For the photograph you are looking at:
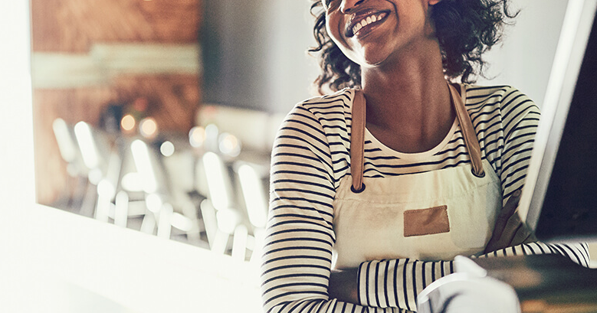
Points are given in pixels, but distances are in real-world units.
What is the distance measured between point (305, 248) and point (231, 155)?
4186mm

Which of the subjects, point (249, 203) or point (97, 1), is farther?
point (97, 1)

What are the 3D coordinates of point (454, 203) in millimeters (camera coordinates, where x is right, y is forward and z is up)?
(279, 1211, -85)

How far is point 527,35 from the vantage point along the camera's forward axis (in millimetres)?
4279

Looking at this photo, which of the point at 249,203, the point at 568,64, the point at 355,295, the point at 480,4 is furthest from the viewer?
the point at 249,203

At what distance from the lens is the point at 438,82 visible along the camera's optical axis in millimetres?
1292

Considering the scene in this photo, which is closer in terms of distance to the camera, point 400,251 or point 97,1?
point 400,251

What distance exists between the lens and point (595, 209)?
71cm

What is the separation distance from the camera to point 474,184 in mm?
1228

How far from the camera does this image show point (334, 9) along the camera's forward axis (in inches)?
49.3

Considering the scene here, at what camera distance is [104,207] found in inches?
269

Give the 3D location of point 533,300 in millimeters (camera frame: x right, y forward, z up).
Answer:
(213, 610, -131)

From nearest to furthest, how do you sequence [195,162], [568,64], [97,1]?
[568,64] < [195,162] < [97,1]

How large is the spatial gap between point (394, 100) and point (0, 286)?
419 cm

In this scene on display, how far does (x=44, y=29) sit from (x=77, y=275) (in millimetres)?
3391

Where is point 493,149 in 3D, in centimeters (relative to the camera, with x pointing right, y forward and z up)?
(37, 126, 1)

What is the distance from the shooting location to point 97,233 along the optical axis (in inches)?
249

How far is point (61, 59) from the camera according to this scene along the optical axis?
739cm

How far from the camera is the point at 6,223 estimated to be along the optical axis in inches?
265

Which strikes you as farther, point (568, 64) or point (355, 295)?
point (355, 295)

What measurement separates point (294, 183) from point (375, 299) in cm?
23

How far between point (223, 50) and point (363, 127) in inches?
265

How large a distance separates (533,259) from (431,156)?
0.54 meters
